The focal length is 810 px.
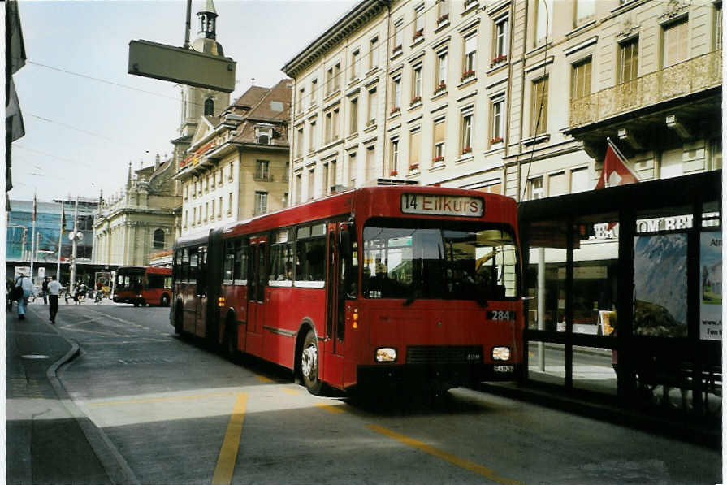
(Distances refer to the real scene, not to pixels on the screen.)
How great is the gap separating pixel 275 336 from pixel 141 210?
404 centimetres

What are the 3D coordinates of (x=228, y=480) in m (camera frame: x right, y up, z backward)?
(-1.00, -1.77, -6.00)

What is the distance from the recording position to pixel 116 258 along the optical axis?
1784 centimetres

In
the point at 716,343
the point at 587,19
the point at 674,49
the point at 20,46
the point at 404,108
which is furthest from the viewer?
the point at 587,19

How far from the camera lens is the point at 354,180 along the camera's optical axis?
628 inches

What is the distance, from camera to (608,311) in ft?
32.7

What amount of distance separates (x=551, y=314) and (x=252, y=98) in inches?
365

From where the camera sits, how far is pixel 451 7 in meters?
20.6

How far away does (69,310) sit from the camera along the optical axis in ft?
128

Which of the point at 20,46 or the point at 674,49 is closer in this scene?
the point at 20,46

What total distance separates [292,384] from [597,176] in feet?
42.8

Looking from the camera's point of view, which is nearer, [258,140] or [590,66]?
[258,140]

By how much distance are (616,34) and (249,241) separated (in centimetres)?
1237

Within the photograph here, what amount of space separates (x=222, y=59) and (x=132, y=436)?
4.12m

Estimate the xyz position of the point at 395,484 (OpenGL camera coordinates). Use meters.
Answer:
(0.24, -1.78, -5.94)

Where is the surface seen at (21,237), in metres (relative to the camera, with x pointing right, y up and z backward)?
(-3.45, 0.05, -8.15)

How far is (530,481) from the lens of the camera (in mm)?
6148

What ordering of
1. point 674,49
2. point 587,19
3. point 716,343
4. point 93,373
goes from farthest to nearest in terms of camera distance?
1. point 587,19
2. point 674,49
3. point 93,373
4. point 716,343

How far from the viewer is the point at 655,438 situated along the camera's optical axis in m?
8.31

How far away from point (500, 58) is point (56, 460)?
72.6 feet

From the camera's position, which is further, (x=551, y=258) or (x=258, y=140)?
(x=258, y=140)

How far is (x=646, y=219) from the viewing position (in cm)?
941

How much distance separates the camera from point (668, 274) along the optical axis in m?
9.05
